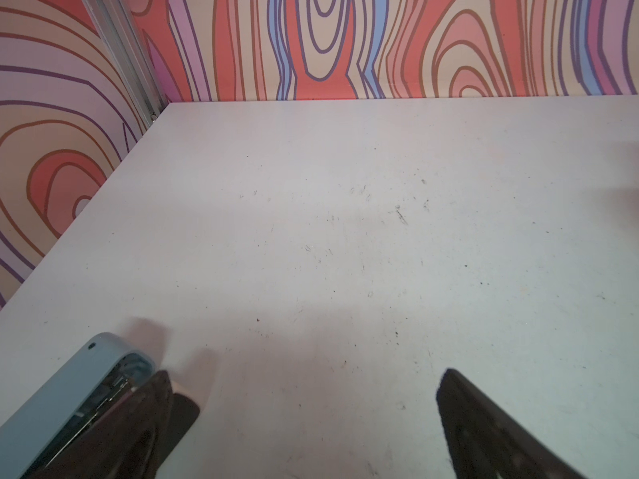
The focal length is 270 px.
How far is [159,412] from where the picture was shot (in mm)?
84

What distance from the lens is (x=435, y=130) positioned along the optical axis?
1.048ft

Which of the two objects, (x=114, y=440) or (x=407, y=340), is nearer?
(x=114, y=440)

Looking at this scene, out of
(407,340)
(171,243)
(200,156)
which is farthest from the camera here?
(200,156)

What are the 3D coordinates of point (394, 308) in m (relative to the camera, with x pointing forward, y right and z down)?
(0.187, 0.050, 0.044)

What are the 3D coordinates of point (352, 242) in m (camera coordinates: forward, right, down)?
(0.222, 0.026, 0.002)

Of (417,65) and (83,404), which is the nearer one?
(83,404)

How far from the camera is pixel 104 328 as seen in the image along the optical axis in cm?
17.9

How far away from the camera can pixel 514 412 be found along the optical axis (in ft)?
0.497

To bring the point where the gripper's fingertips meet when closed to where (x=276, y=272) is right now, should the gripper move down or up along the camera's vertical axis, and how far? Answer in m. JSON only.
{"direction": "up", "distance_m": 0.026}

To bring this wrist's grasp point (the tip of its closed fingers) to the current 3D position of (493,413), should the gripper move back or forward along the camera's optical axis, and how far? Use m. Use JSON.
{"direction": "back", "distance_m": 0.018}

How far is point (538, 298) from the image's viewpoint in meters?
0.191

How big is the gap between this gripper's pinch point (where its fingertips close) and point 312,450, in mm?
70

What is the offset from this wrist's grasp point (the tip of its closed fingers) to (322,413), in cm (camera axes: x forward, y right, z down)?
(5.6, 0.8, 4.0)

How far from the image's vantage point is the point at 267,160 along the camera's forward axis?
29.2 cm

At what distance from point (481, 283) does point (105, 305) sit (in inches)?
10.77

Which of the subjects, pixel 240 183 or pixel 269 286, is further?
pixel 240 183

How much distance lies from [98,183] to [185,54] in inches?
8.30

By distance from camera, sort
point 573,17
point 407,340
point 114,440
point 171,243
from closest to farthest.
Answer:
point 114,440, point 407,340, point 171,243, point 573,17

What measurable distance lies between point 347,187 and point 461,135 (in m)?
0.153

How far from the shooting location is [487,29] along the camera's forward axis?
13.65 inches

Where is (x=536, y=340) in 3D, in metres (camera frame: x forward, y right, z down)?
(0.174, 0.133, 0.058)

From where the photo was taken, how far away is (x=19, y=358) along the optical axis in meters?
0.166

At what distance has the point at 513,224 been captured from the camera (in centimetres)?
23.1

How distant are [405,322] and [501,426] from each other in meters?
0.109

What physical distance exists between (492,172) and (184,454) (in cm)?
32.2

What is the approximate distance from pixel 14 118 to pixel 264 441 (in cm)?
35.6
